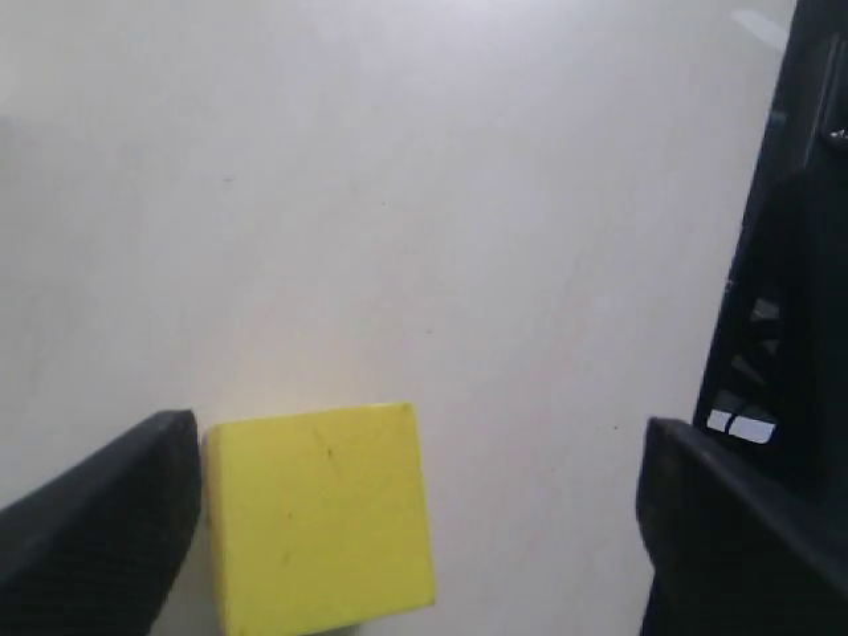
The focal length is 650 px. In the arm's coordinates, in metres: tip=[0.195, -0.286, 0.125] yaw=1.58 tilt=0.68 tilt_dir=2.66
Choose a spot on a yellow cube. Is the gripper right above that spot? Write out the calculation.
Yellow cube: at (316, 493)
Spot straight below the gripper: (331, 454)
Error right in the picture ≈ -0.004 m
Error up in the picture ≈ -0.011 m
Picture right, in the arm's axes = (cos(yaw), sin(yaw)) = (cos(1.58), sin(1.58)) = (-0.009, 1.000)
Picture up, in the arm's axes = (-sin(yaw), cos(yaw)) = (-1.000, -0.009)
Move = error right · picture right + error up · picture up = -0.004 · (-0.009, 1.000) + (-0.011) · (-1.000, -0.009) = (0.011, -0.004) m
Goal = tip + move = (0.195, -0.286) + (0.011, -0.004) = (0.206, -0.290) m
Length of the move = √(0.011² + (-0.004)²) = 0.012 m
Lined up (within 0.02 m)? 0.012 < 0.02, so yes
